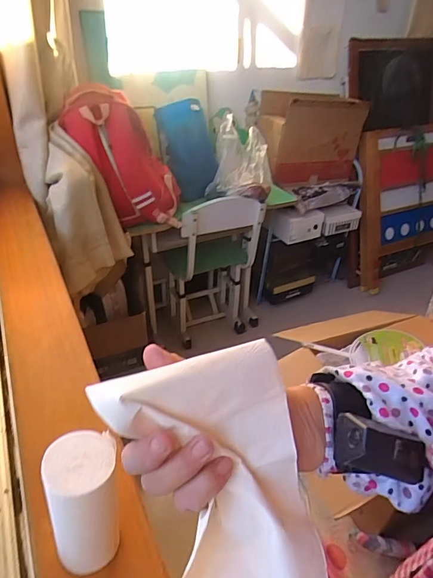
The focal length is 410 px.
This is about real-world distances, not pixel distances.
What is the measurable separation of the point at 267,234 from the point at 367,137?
29.66 inches

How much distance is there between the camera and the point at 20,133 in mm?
1245

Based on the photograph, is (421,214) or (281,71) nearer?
(281,71)

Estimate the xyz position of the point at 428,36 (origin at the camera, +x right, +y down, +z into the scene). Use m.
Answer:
(1.053, -1.255, 2.023)

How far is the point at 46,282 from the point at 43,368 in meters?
0.292

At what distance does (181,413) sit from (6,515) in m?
0.322

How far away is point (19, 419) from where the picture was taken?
21.93 inches

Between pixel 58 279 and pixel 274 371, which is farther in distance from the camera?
pixel 58 279

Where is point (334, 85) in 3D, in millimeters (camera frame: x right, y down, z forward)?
(545, -934, 1874)

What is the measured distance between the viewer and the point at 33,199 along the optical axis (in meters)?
1.239

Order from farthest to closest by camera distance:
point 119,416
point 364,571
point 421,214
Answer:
point 421,214, point 364,571, point 119,416

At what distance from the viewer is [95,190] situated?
125.7cm

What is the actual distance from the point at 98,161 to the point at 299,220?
41.07 inches

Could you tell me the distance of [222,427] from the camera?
277 millimetres

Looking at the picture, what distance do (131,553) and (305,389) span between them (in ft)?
0.837

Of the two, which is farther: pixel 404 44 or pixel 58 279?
pixel 404 44

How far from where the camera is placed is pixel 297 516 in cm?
27.8

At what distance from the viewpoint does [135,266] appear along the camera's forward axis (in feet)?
5.656

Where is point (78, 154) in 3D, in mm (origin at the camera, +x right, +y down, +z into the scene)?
(-437, -426, 1289)

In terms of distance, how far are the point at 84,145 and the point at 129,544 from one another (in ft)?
4.013

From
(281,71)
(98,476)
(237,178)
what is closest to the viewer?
(98,476)

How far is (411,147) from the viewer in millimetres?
2259

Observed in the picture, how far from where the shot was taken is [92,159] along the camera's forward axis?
1.327 meters
